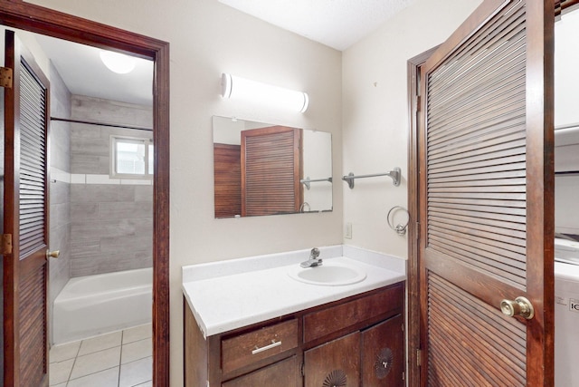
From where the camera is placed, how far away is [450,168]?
3.81 feet

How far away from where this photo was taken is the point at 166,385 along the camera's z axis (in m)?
1.29

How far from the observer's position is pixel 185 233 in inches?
54.0

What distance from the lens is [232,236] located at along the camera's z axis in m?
1.52

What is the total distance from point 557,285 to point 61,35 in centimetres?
235

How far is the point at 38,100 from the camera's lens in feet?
4.83

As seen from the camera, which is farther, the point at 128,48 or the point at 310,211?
the point at 310,211

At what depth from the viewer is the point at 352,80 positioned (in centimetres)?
187

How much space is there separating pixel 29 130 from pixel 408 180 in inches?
82.7

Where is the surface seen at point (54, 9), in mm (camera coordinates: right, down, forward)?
(-1010, -790, 1093)

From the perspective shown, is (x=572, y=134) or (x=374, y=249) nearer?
(x=572, y=134)

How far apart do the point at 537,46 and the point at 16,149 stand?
2016 millimetres

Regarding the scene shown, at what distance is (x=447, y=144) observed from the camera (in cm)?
118

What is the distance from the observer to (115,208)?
294 cm

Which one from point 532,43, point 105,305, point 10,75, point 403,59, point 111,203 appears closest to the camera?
point 532,43

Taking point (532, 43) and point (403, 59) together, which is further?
point (403, 59)

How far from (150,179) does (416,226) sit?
3043 mm

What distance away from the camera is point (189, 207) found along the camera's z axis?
1.39 metres

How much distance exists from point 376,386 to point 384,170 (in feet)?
4.00

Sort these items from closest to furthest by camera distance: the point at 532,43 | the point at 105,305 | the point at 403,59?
the point at 532,43
the point at 403,59
the point at 105,305

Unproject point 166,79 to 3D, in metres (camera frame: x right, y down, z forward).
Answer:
(-0.63, -0.59, 1.31)

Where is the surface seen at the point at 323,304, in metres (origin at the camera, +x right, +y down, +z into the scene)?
(0.16, 0.51, 1.18)

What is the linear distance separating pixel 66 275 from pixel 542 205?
363cm
